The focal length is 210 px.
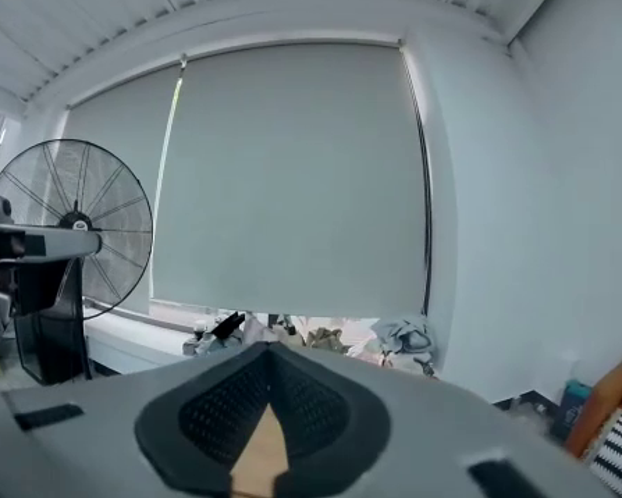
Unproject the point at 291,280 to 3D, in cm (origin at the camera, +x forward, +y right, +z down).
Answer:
(120.1, -10.9, 18.2)

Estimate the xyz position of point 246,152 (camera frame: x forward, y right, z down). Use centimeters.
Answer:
(118.8, -38.6, -61.1)

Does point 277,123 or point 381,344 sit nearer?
point 381,344

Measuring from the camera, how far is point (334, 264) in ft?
3.981

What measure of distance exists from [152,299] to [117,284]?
54.6 centimetres

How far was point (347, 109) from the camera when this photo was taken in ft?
3.988

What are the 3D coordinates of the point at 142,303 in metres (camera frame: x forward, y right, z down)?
(1.131, -1.142, 0.402)

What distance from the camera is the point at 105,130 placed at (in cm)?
114.2

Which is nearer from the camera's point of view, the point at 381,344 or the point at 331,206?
the point at 381,344

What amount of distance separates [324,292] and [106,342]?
1.481 m

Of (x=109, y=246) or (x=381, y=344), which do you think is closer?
(x=109, y=246)

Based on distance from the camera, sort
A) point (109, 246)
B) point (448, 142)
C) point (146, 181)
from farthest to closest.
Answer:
point (146, 181)
point (448, 142)
point (109, 246)

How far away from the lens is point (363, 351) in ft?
3.434

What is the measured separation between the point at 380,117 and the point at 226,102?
105.1cm

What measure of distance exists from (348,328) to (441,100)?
142.8 centimetres

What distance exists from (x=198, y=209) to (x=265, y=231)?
46.3 centimetres

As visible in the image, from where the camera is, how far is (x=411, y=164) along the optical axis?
4.047 ft

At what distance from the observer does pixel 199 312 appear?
4.174ft

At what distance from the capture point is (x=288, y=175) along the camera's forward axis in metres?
1.200

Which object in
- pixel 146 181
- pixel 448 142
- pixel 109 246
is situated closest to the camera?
pixel 109 246

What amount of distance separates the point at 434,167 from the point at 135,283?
1712 millimetres

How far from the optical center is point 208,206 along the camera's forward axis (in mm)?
1178

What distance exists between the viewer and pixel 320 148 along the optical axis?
1.209 meters
